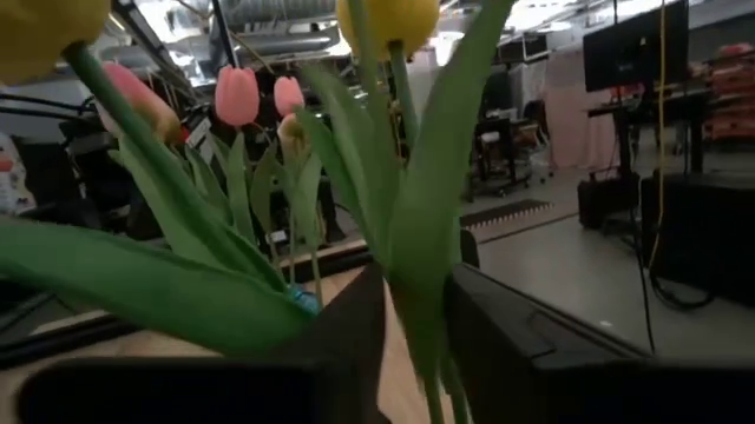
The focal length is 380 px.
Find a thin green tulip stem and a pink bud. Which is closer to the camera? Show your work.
Thin green tulip stem: pixel (396, 45), depth ≈ 13.9 cm
Pink bud: pixel (237, 92), depth ≈ 30.4 cm
Compare the depths: 13.9 < 30.4
Closer to the camera: thin green tulip stem
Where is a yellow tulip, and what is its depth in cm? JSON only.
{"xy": [402, 19], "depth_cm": 13.5}
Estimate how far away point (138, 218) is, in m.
0.415
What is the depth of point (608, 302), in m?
1.945
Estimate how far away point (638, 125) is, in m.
2.631
